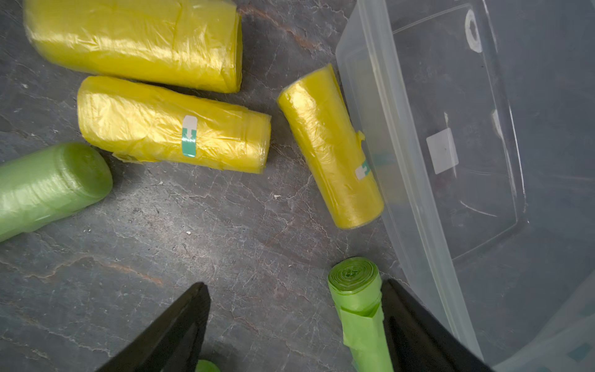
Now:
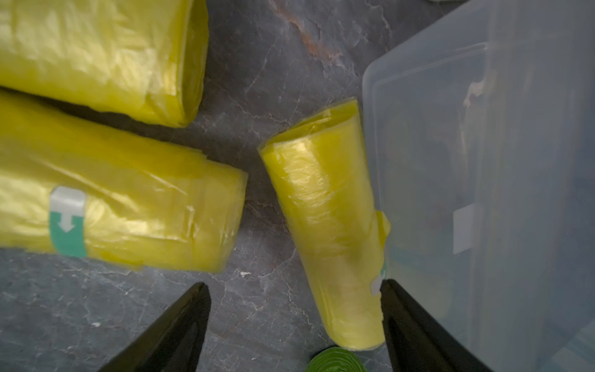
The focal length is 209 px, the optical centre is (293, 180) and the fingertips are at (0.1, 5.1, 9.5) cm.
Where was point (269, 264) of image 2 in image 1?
[292, 188]
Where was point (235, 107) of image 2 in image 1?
[260, 85]
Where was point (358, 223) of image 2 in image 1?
[338, 129]
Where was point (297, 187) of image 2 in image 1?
[298, 110]
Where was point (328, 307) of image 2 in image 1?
[331, 196]
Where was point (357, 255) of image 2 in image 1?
[341, 150]
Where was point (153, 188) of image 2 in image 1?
[225, 116]
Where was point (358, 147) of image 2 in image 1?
[330, 83]
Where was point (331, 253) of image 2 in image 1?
[324, 150]
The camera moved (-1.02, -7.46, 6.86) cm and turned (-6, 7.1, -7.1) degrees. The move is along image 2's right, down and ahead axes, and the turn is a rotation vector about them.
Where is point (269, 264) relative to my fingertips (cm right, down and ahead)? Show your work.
Match in image 1: (292, 188)
Lens distortion: small
Without the rotation = (292, 188) rotated by (6, -7.1, 7.1) degrees = (266, 164)
Parallax in y = 164 - 264 = -100 px
Pixels from centre = 164 - 180 = -16 px
Depth = (focal length · move down - pixels from centre · move ahead) / parallax = (209 · (-7.46) - (-16) · 6.86) / (-100) = (-1559.14 - (-109.76)) / (-100) = -1449.38 / (-100) = 14.5 cm
Right of the camera ≈ -1.7 cm
Down from the camera ≈ 5.4 cm
Offset = (right, down, depth) - fingertips = (-1.7, 5.4, 14.5) - (0.1, 5.1, 9.5) = (-1.8, 0.3, 5.0) cm
Would the fingertips close on that exact spot? no
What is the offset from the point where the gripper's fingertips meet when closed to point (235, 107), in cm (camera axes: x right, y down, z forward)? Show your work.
Match in image 1: (260, 85)
Lens distortion: small, but non-square pixels can throw off triangulation
Depth by eye ≈ 12.6 cm
Right of the camera ≈ -3.5 cm
Down from the camera ≈ -4.1 cm
Offset = (right, down, depth) - fingertips = (-3.5, -4.1, 12.6) - (0.1, 5.1, 9.5) = (-3.6, -9.2, 3.1) cm
Would the fingertips close on that exact spot? no
